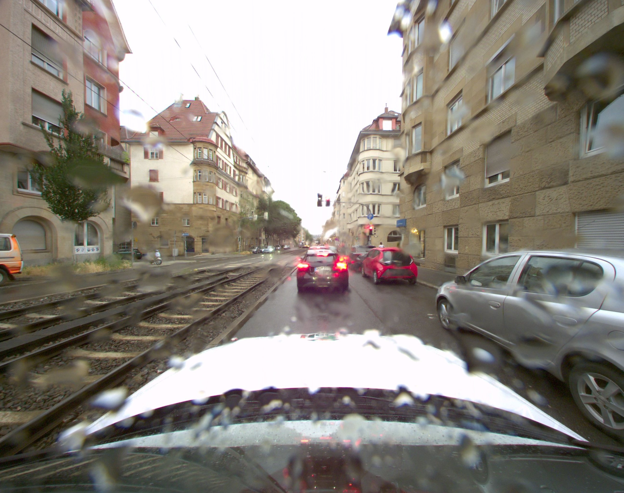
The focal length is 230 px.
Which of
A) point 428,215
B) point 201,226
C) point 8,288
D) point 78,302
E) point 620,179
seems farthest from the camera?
point 201,226

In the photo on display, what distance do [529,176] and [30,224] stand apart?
2419 centimetres

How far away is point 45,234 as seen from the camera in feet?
46.8

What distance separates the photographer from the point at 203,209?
112 feet

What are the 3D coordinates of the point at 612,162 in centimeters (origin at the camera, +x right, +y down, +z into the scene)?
(680, -187, 536)

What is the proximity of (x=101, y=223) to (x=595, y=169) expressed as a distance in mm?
25768

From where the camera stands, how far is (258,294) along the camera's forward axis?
754 centimetres

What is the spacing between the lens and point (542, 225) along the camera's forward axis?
23.1 ft

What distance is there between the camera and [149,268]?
52.1ft

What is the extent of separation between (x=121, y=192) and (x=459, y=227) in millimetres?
45690

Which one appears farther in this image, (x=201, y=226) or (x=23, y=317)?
(x=201, y=226)

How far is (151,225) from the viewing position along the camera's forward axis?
34795 millimetres

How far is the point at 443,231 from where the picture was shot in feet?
41.5

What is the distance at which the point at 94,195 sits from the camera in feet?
39.4

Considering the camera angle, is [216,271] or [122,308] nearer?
[122,308]

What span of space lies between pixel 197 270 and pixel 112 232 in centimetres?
1014

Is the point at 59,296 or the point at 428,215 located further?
the point at 428,215

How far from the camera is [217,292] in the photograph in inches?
331

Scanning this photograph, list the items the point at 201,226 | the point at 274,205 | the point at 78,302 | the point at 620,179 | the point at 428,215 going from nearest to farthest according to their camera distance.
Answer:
the point at 620,179
the point at 78,302
the point at 428,215
the point at 201,226
the point at 274,205

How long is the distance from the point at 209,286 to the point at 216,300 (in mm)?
2400

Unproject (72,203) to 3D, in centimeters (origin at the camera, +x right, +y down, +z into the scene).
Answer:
(-1231, -208, 1176)

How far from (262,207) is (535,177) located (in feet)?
176

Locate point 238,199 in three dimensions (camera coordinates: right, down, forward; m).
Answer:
(-15.85, -9.19, 47.45)
